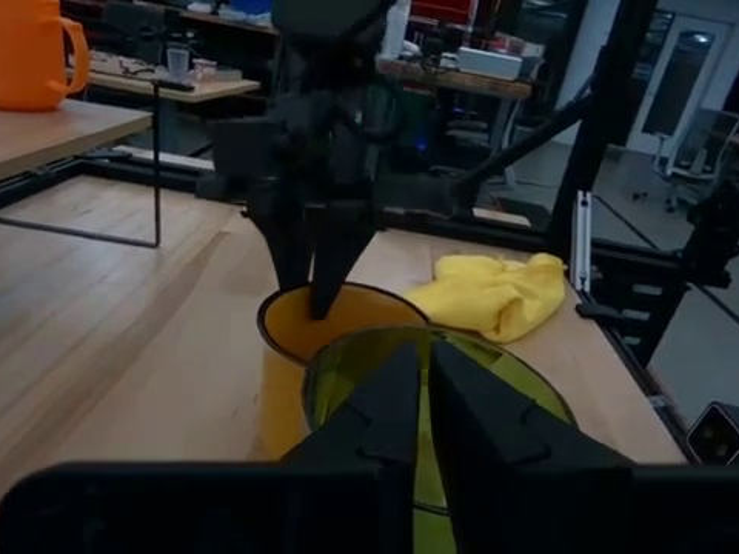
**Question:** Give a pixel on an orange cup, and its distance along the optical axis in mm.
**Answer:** (x=8, y=54), 418 mm

